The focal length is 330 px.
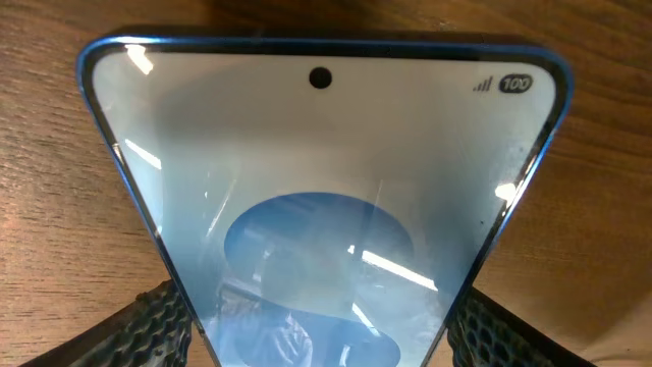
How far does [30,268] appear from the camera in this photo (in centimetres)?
9.7

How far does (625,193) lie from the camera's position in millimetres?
134

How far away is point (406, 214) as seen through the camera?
0.226 ft

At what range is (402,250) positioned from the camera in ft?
0.244

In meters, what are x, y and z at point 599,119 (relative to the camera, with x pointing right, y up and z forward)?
(0.092, 0.022, 0.110)

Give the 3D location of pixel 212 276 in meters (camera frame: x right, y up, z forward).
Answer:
(-0.028, -0.022, 0.080)

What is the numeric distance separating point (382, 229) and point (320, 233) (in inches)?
0.53

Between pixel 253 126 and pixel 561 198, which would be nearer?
pixel 253 126

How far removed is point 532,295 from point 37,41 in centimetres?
20.6

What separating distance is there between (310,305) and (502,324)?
44 mm

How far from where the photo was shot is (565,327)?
0.190 m

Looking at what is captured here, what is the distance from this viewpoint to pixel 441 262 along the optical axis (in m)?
0.076

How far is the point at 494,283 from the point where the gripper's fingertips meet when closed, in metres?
0.095

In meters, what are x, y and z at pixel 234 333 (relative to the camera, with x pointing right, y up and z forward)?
(-0.026, -0.042, 0.092)

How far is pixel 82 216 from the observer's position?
0.091m

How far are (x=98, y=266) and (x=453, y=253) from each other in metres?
0.103

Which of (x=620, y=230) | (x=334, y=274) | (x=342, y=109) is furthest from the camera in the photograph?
(x=620, y=230)

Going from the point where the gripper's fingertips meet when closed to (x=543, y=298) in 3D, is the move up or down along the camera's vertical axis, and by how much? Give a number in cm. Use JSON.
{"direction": "down", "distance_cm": 2.4}

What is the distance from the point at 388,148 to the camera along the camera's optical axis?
0.198ft

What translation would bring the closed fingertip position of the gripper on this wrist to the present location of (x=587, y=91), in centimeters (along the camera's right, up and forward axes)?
(8.3, 6.3, 0.8)

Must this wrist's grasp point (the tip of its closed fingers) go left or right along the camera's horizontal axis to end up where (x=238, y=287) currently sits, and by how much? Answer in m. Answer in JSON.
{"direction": "left", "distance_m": 0.021}

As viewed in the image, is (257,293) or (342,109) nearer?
(342,109)

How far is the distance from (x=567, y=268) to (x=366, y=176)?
14.8 cm

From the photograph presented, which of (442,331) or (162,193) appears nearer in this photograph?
(162,193)

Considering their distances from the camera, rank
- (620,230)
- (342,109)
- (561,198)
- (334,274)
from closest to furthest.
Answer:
(342,109), (334,274), (561,198), (620,230)

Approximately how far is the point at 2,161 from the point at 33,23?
0.035 meters

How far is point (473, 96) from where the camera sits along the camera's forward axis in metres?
0.054
